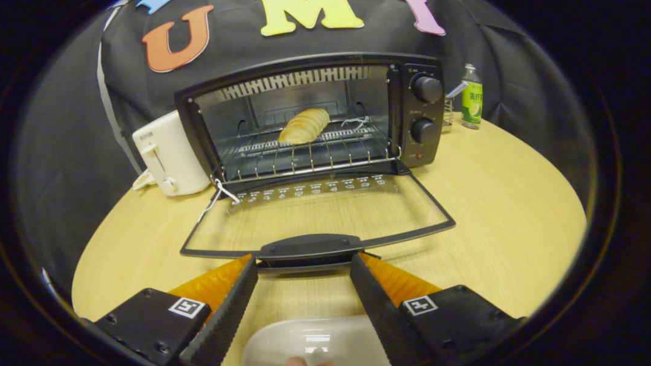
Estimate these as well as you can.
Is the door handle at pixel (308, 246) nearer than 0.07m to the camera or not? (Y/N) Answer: N.
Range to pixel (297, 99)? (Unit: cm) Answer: ~37.6cm.
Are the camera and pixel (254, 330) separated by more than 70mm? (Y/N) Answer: Y.
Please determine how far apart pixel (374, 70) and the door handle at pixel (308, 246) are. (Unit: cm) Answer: ~22.6cm.
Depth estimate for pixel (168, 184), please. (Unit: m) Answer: ~0.263m.
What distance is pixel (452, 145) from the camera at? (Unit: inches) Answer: ~13.9in.
